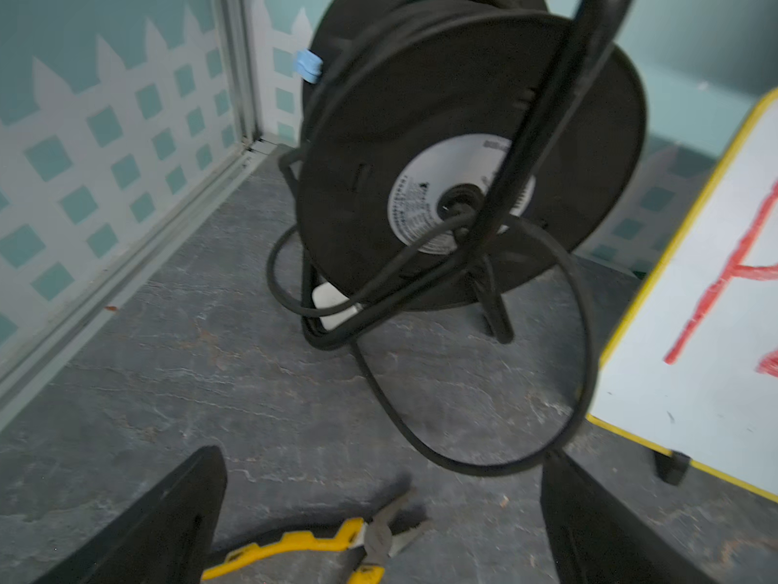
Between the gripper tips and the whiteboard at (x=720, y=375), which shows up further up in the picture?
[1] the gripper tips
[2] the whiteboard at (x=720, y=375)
[2]
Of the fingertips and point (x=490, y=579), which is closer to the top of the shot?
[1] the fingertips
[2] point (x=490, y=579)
[1]
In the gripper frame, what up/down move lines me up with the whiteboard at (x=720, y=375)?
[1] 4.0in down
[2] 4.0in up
[1]
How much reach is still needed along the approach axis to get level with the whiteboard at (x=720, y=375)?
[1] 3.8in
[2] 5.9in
[2]
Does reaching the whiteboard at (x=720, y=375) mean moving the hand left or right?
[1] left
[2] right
[2]
